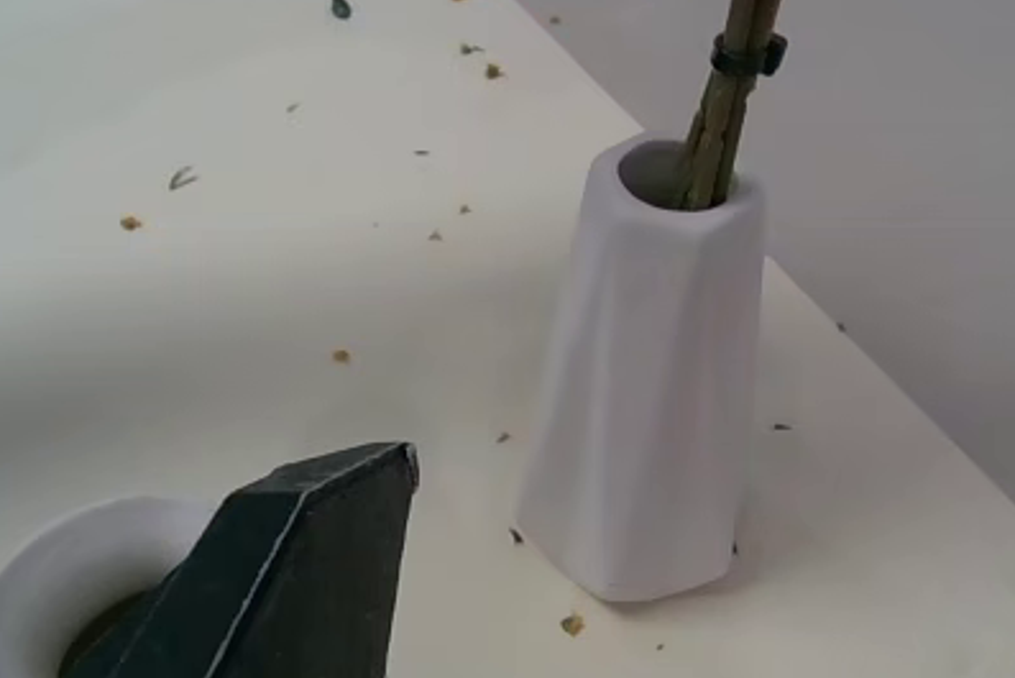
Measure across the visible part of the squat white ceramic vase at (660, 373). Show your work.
Physical size ~ 5.9 cm
Edges: (547, 355), (752, 389)
Size in the image = sqrt((752 - 547)**2 + (389 - 355)**2) = 208 px
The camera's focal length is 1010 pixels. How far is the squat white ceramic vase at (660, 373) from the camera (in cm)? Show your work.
Depth = focal length * physical size / size in the image = 1010 * 5.9 / 208 = 28.6 cm
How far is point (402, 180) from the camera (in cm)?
47.1
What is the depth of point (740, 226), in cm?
24.7
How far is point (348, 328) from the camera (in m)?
0.40
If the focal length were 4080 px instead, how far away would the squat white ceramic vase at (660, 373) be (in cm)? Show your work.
Depth = focal length * physical size / size in the image = 4080 * 5.9 / 208 = 115.7 cm
